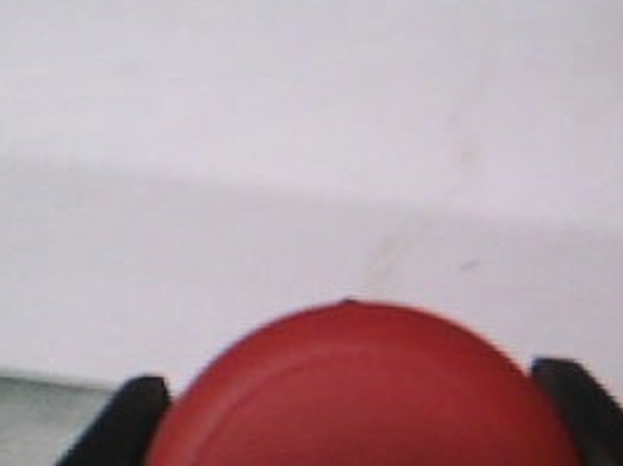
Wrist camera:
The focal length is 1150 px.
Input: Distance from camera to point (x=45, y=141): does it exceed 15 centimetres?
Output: Yes
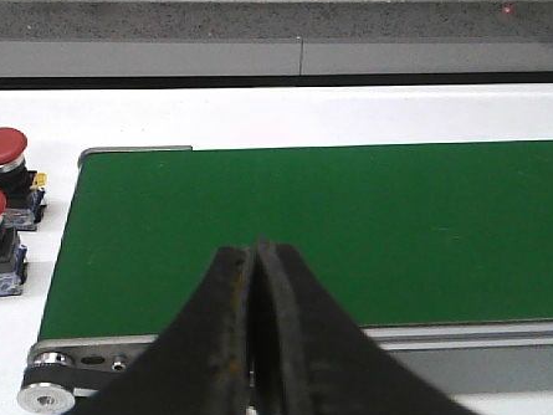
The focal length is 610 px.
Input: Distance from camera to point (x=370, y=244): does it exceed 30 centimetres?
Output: Yes
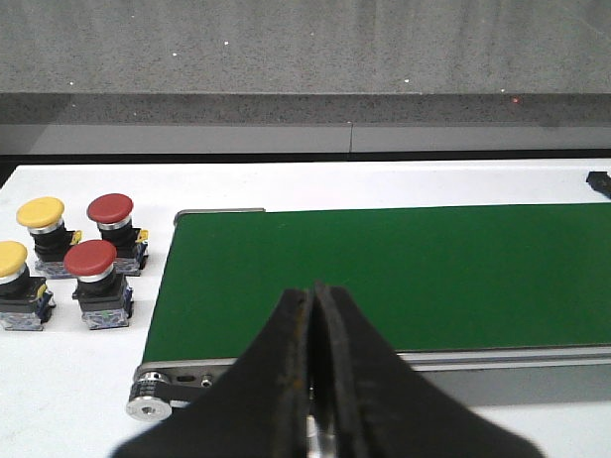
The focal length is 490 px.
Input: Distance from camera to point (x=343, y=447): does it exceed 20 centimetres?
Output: No
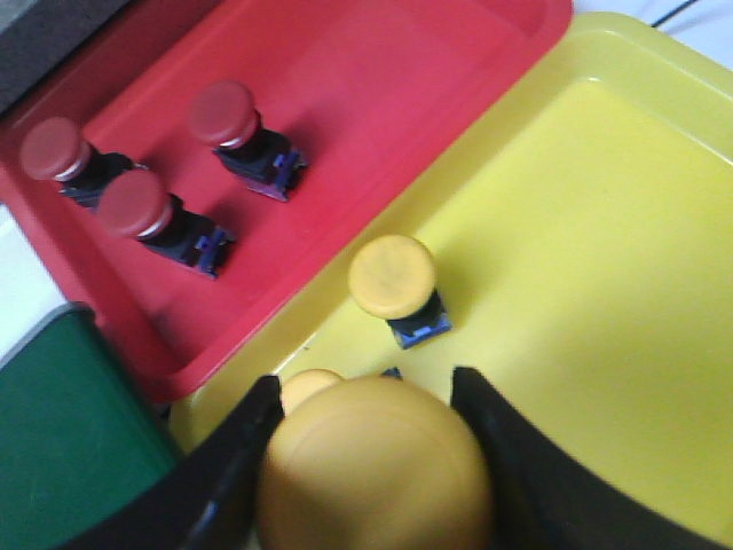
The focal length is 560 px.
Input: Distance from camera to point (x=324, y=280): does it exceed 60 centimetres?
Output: No
